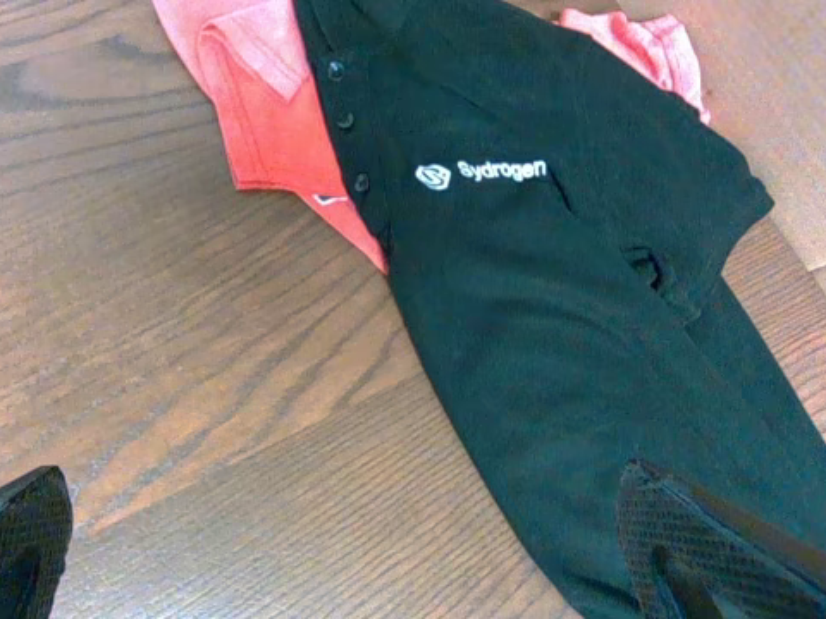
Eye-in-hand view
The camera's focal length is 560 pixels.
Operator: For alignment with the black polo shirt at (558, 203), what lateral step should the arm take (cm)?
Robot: 14 cm to the right
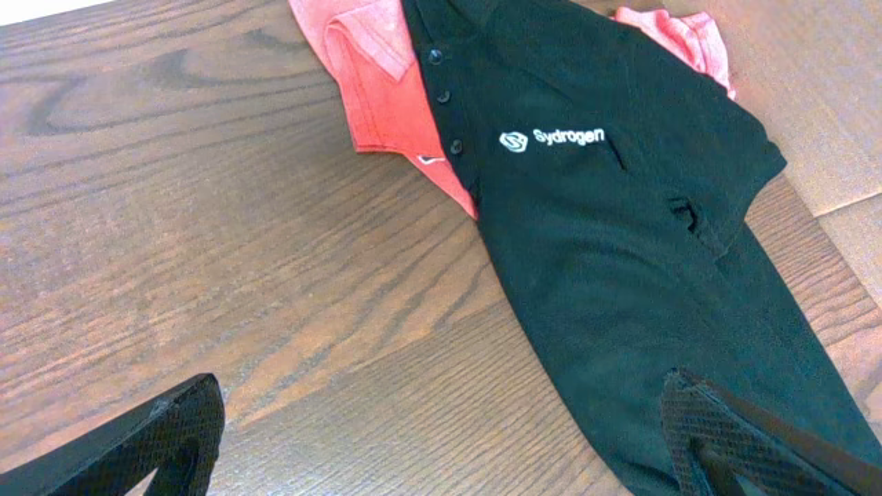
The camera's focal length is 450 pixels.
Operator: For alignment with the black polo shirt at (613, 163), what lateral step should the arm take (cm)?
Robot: 14 cm to the right
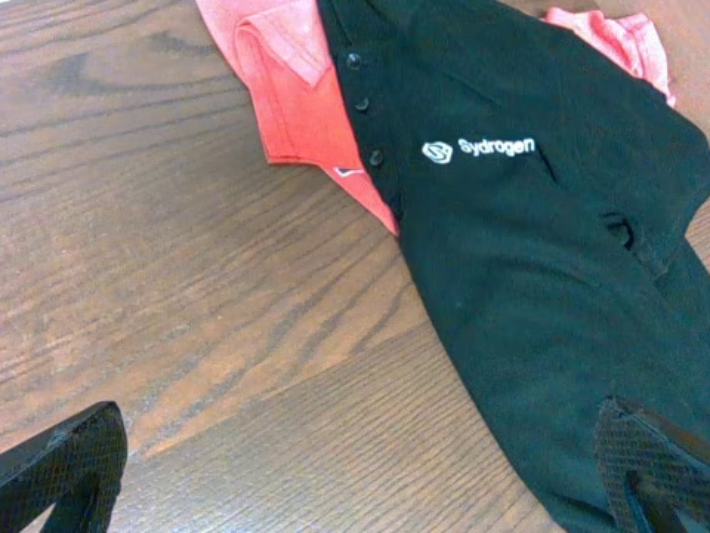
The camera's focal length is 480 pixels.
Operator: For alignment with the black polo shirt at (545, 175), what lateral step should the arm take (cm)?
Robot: 14 cm to the right
